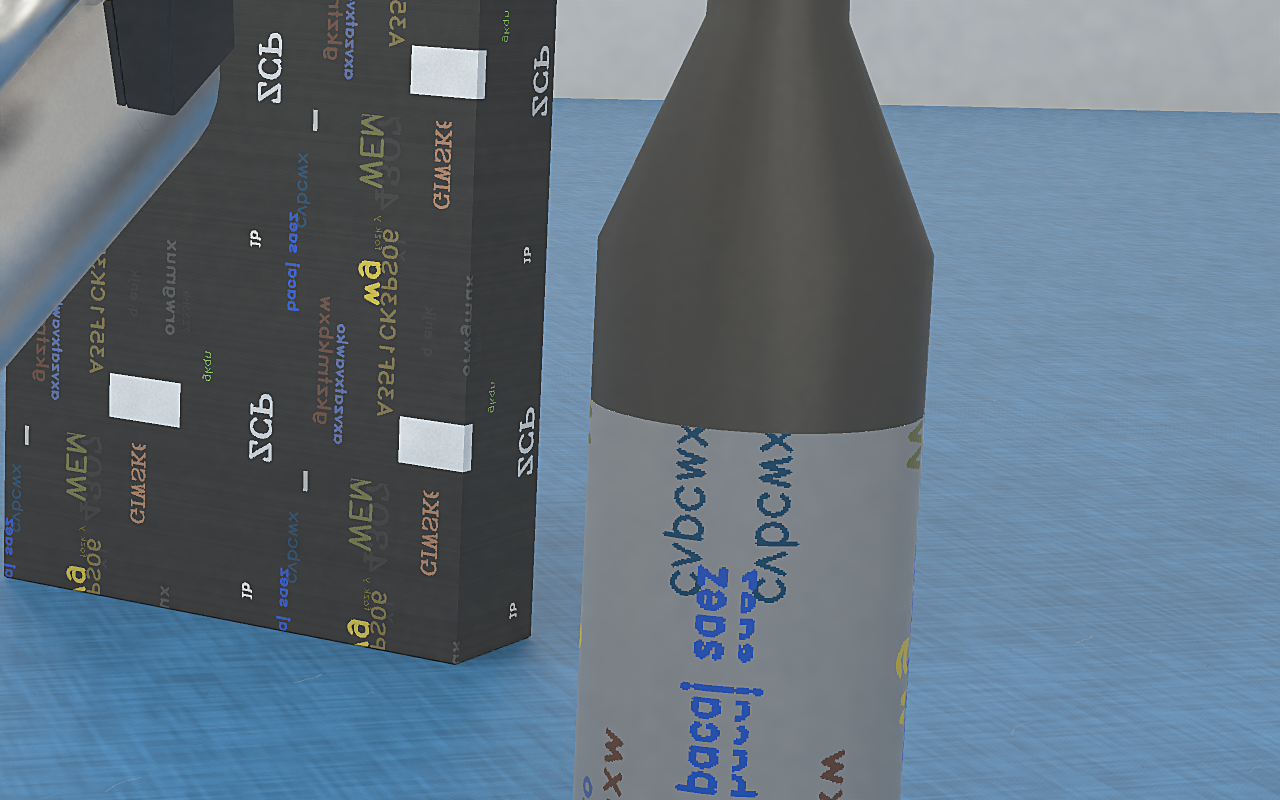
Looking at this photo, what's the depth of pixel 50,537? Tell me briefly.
In this image, the depth of pixel 50,537 is roughly 1090 mm.

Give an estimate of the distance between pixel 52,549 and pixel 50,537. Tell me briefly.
The vector from pixel 52,549 to pixel 50,537 has a length of 5 mm.

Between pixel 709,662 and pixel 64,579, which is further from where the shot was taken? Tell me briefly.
Between pixel 64,579 and pixel 709,662, the object deeper in the scene is pixel 64,579.

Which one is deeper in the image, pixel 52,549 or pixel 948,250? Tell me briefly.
Of pixel 948,250 and pixel 52,549, the camera is farther from pixel 948,250.

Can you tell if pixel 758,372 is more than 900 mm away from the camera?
No.

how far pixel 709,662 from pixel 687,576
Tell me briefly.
The segment joining pixel 709,662 and pixel 687,576 has a length of 19 mm.

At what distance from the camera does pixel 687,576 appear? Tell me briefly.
The z-distance from the camera to pixel 687,576 is 640 mm.

